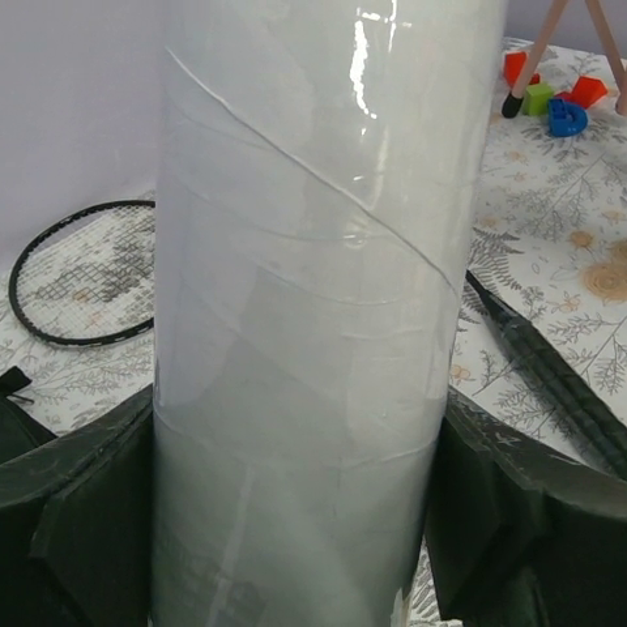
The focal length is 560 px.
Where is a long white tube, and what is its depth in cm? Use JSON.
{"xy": [329, 92], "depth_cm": 7.9}
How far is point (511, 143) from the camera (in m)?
0.60
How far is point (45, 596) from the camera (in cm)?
7.0
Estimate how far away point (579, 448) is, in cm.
34.8
